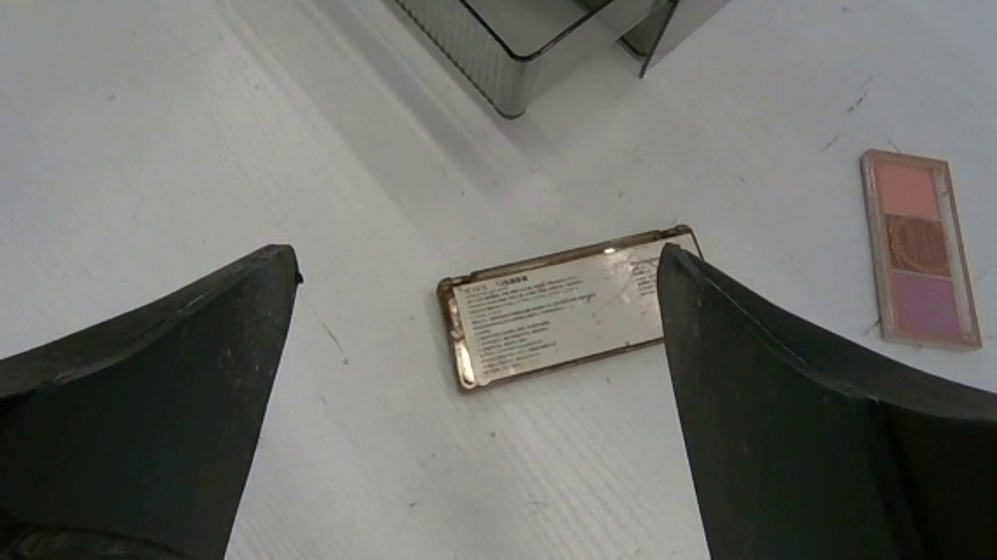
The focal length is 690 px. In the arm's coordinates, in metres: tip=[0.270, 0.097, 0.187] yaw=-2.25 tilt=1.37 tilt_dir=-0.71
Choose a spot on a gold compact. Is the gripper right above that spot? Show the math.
Gold compact: at (555, 328)
Going straight down, the gripper lands at: (440, 403)
Error right in the image ~ 0.049 m
Error up in the image ~ 0.032 m
Image right, in the arm's axes = (cos(yaw), sin(yaw)) = (cos(-2.25), sin(-2.25)) = (-0.628, -0.778)
Image up, in the arm's axes = (-sin(yaw), cos(yaw)) = (0.778, -0.628)
Move = error right * image right + error up * image up = 0.049 * (-0.628, -0.778) + 0.032 * (0.778, -0.628) = (-0.006, -0.058) m
Goal = tip + move = (0.270, 0.097) + (-0.006, -0.058) = (0.264, 0.039) m
Length of the move = sqrt((-0.006)**2 + (-0.058)**2) = 0.058 m
Lined up (within 0.02 m)? 0.058 >= 0.02, so no
